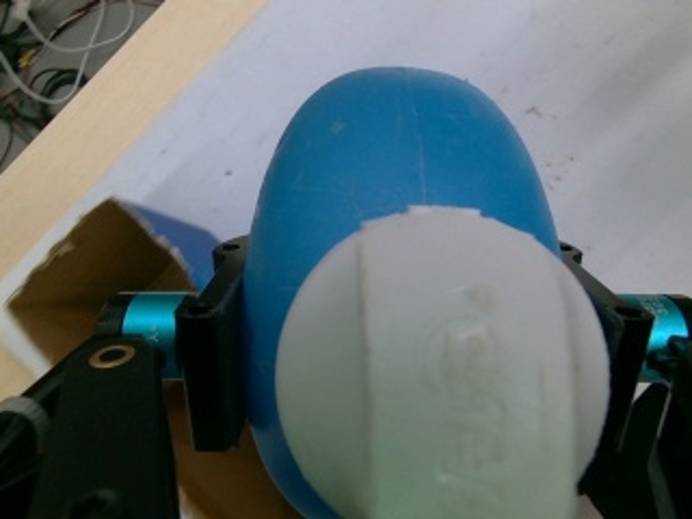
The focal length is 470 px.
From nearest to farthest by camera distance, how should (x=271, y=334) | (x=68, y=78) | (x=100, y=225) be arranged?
(x=271, y=334) → (x=100, y=225) → (x=68, y=78)

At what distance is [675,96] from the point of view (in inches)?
16.49

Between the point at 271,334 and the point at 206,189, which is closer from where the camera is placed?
the point at 271,334

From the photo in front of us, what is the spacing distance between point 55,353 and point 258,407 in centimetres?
26.6

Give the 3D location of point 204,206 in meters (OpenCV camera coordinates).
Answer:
(-0.134, -0.050, 0.447)

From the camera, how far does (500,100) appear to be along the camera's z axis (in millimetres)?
432

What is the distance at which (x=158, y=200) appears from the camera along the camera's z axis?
0.45 m

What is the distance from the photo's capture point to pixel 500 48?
0.43 meters

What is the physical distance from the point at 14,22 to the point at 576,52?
1.28 m

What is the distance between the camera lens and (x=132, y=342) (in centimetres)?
7.7

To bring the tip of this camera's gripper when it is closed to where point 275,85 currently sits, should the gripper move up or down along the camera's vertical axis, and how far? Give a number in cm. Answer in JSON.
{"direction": "up", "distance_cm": 17.4}

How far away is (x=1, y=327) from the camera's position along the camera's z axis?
1.495ft

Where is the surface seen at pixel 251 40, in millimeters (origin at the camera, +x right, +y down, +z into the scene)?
(-91, -213, 454)

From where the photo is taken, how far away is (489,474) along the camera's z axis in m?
0.05

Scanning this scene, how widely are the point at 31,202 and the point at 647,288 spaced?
58.9 cm

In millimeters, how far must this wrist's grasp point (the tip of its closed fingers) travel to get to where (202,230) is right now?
332

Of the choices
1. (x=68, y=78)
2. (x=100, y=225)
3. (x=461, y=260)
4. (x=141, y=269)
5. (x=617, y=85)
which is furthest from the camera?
(x=68, y=78)

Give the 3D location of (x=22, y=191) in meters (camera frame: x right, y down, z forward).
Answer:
(-0.322, -0.068, 0.468)

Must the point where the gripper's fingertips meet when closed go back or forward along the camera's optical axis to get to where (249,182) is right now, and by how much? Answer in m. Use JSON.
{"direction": "forward", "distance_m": 0.331}

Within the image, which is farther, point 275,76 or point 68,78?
point 68,78

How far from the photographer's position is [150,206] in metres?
0.45

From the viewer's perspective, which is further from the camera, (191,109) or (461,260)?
(191,109)

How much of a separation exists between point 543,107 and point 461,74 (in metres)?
0.08

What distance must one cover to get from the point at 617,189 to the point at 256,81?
1.146ft

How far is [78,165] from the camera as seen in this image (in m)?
0.47

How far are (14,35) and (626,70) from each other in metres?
1.32

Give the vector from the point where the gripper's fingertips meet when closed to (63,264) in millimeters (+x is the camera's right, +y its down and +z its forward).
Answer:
(-194, -4, 191)
